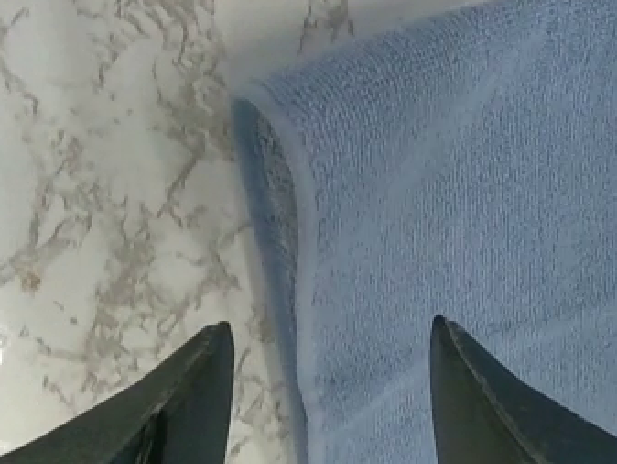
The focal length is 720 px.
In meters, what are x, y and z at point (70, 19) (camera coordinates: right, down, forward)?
(-0.057, -0.051, 0.177)

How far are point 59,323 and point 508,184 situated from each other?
0.449 feet

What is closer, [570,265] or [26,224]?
[26,224]

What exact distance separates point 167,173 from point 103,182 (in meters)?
0.017

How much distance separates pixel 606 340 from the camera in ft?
0.828

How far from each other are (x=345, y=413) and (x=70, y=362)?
8.1cm

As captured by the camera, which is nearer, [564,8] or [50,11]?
[50,11]

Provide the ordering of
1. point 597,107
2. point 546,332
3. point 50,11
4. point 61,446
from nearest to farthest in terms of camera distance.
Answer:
point 61,446 → point 50,11 → point 597,107 → point 546,332

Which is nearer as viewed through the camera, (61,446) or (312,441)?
(61,446)

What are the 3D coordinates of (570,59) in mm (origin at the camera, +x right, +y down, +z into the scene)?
(77, -51, 209)

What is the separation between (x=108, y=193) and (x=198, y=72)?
0.039 metres

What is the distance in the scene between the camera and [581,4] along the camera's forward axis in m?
0.200

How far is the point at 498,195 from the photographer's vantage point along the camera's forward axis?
220 mm

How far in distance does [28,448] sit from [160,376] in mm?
29

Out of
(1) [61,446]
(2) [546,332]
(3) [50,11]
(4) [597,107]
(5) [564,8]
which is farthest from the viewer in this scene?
(2) [546,332]

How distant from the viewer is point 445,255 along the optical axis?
222 millimetres

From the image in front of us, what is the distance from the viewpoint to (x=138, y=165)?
0.191 metres

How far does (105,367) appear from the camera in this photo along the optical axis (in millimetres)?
204

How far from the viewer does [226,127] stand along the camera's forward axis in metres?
0.195

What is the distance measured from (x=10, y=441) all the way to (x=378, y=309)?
111mm

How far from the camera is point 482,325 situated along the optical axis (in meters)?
0.227

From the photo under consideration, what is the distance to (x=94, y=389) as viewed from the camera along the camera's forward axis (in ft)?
0.671

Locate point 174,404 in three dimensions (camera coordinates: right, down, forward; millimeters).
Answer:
(-19, 24, 100)
